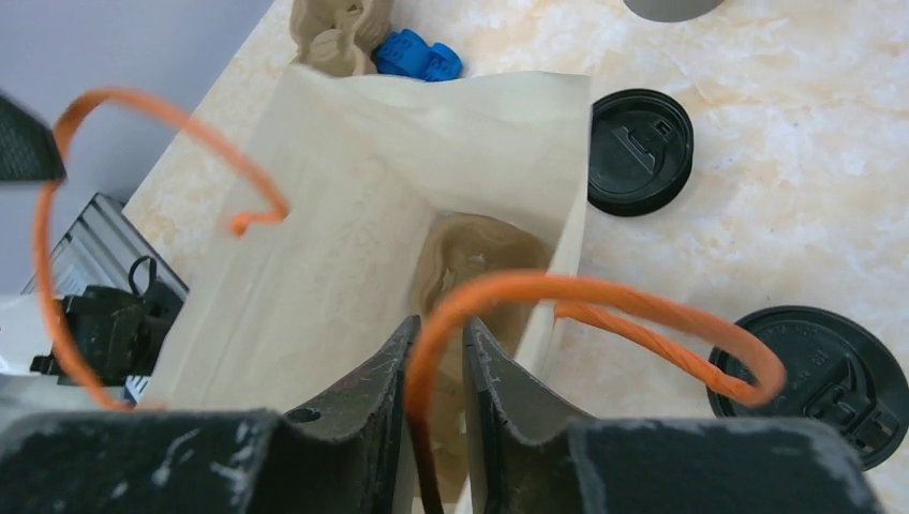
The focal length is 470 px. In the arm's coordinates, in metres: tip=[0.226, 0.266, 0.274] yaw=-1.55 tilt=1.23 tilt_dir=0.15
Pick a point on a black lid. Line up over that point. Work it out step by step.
Black lid: at (642, 133)
Spot straight below the gripper: (553, 384)
Gap right in the picture ≈ 0.089 m
Gap up in the picture ≈ 0.185 m
Picture right, in the arm's axes = (cos(yaw), sin(yaw)) = (cos(-1.55), sin(-1.55)) = (0.021, -1.000)
Picture up, in the arm's axes = (-sin(yaw), cos(yaw)) = (1.000, 0.021)
Move = gap right · picture right + gap up · picture up = 0.089 · (0.021, -1.000) + 0.185 · (1.000, 0.021) = (0.187, -0.085) m
Goal = tip + move = (0.226, 0.266) + (0.187, -0.085) = (0.413, 0.181) m
Distance to move = √(0.187² + (-0.085)²) = 0.205 m
Already lined up (within 0.02 m)? 0.205 ≥ 0.02, so no
